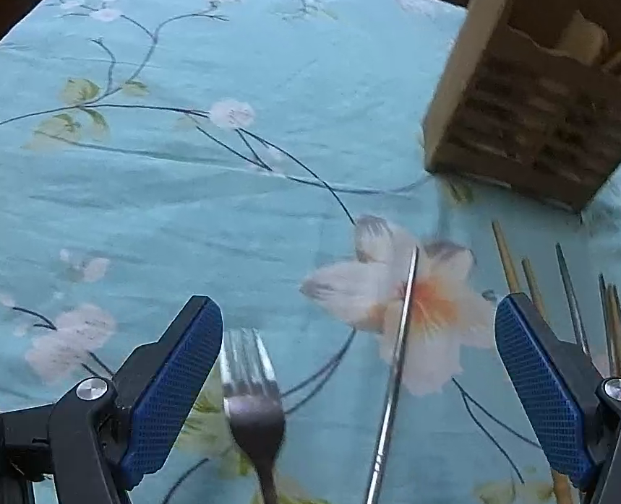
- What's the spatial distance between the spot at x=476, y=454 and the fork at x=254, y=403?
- ~10.6 centimetres.
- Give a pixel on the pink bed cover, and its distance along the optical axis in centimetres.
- I can't spot any pink bed cover.
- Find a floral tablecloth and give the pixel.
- x=87, y=157
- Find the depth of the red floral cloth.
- I'd need a view that shows the red floral cloth, and this one doesn't.
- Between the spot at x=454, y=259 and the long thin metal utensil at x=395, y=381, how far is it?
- ~9.0 centimetres.
